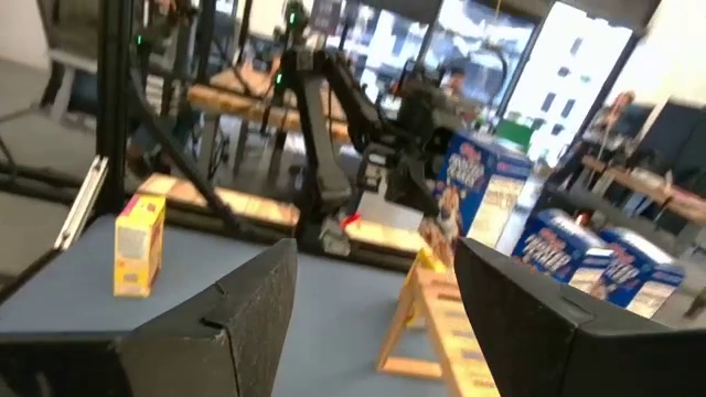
which direction does the yellow box seen at (x=140, y=220) need to go to line up with the gripper, right or left as seen in the picture? Right
From the viewpoint of the camera, is the yellow box seen at (x=140, y=220) to the right or left of the blue cereal box seen at (x=559, y=248)? Left
